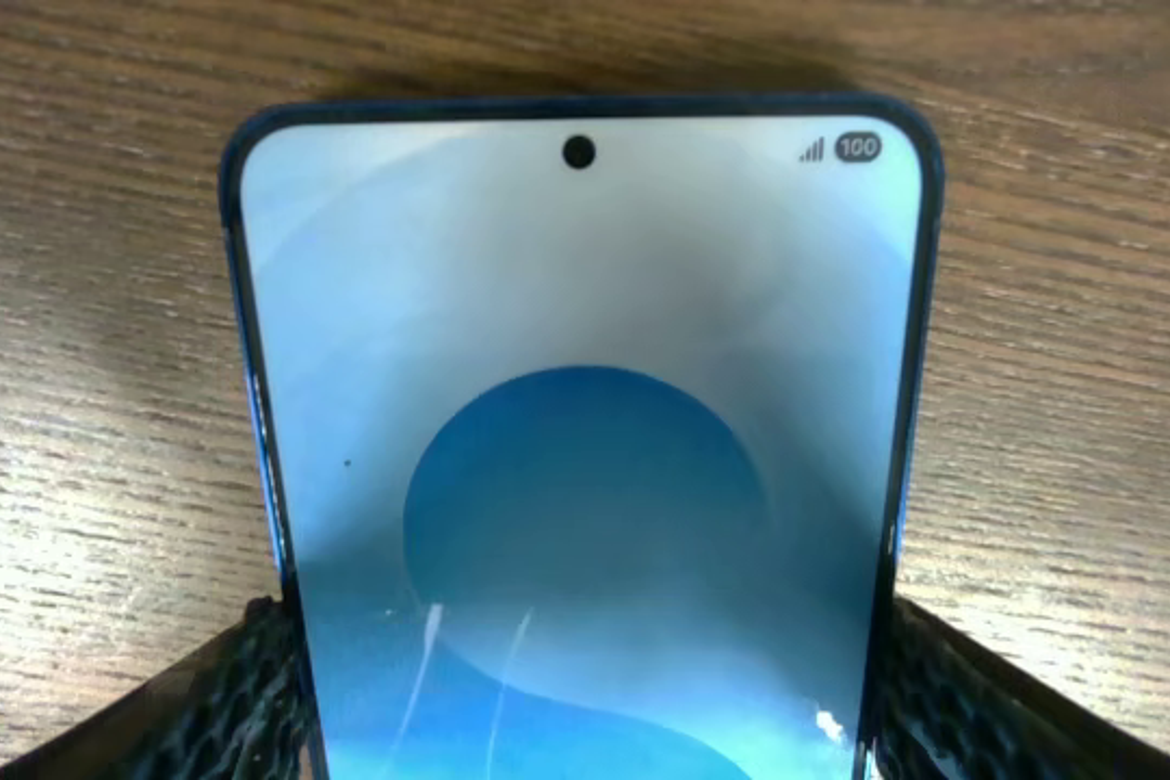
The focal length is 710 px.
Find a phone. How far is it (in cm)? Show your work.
Position in the image: (586, 293)
Endpoints: (258, 437), (908, 437)
Apparent size = 908 − 258 = 650 px
Physical size ≈ 7.3 cm
Distance from the camera = focal length × physical size / apparent size = 710 × 7.3 / 650 = 8.0 cm
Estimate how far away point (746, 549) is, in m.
0.084
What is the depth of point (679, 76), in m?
0.079
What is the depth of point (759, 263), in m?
0.073
